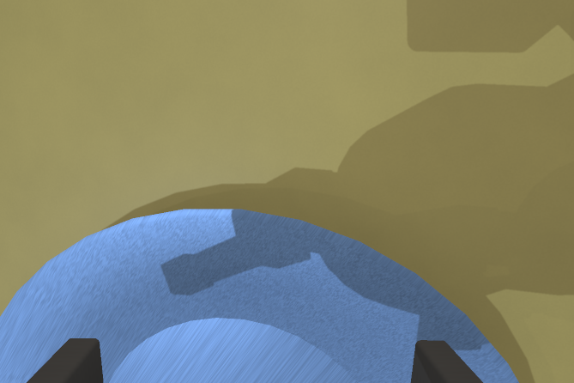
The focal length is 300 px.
(1) How far are you from pixel (275, 45)? Measure from the fingertips.
Solution: 0.125 metres.
(2) Fingertips to pixel (505, 33): how far?
Solution: 0.154 metres.
(3) pointing at pixel (455, 5): required horizontal and vertical move
Solution: 0.077 metres to the right, then 0.126 metres up.
(4) In the approach direction, what's the distance between the fingertips and pixel (455, 5)?
Solution: 0.040 metres.
